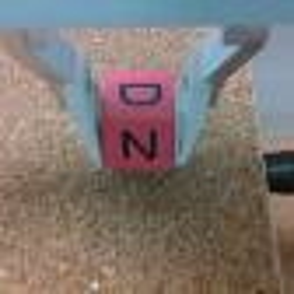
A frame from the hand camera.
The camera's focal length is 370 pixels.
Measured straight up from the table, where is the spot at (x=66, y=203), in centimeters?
Approx. 0.0 cm
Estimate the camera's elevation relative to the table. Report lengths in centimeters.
Approx. 15.9 cm
